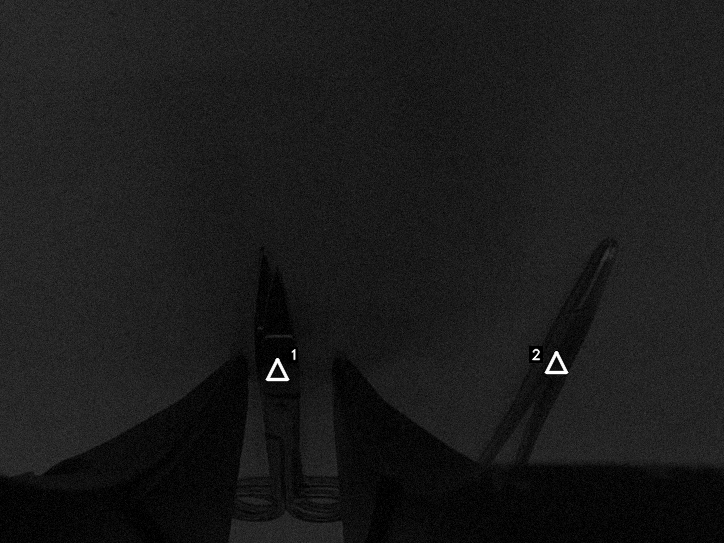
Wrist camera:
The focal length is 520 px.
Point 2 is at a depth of 145 mm.
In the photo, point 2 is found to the right of the gripper.
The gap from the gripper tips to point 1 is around 14 mm.
